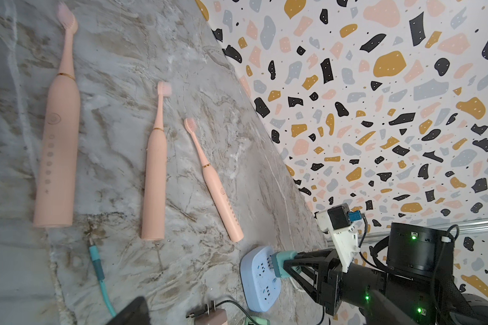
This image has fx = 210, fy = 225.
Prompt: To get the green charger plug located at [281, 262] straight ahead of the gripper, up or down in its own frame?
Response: down

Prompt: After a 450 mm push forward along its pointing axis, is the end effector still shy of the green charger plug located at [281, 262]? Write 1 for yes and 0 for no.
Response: 0

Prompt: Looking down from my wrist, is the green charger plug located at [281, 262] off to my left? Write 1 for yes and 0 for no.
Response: 0

